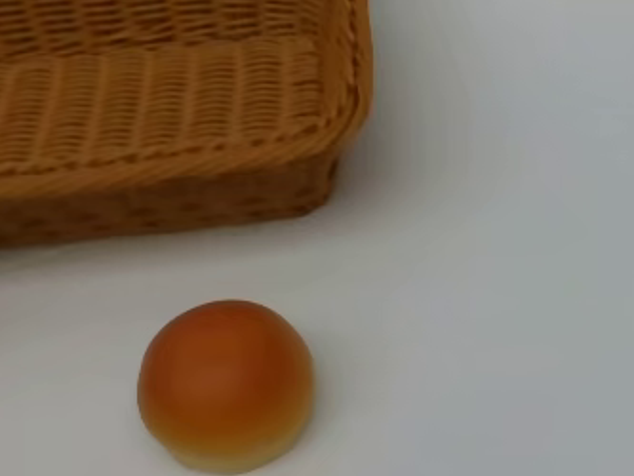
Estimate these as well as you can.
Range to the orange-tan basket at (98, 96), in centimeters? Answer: Seen from the camera, the orange-tan basket at (98, 96) lies at a depth of 60.4cm.
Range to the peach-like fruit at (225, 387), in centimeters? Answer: Seen from the camera, the peach-like fruit at (225, 387) lies at a depth of 42.2cm.
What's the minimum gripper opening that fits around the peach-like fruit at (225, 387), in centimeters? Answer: From the image, the width of the peach-like fruit at (225, 387) is estimated at 6.6cm.
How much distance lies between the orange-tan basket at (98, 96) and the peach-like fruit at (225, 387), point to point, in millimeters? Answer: The segment joining the orange-tan basket at (98, 96) and the peach-like fruit at (225, 387) has a length of 250mm.
